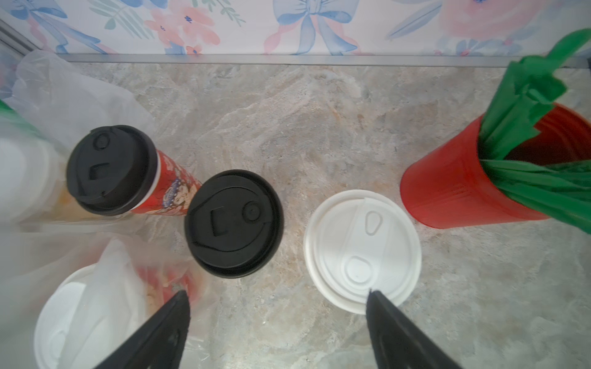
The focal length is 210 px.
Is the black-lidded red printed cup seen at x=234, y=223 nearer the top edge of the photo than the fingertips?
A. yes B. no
A.
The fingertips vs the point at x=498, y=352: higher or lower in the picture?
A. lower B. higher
B.
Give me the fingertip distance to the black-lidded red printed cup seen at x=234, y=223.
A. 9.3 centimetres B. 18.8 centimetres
A.
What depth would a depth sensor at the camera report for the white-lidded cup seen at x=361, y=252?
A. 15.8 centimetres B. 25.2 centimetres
A.
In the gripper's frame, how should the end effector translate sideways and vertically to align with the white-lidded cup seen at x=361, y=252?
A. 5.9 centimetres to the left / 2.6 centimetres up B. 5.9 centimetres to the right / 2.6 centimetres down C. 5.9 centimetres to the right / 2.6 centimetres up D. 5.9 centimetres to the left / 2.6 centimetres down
B.
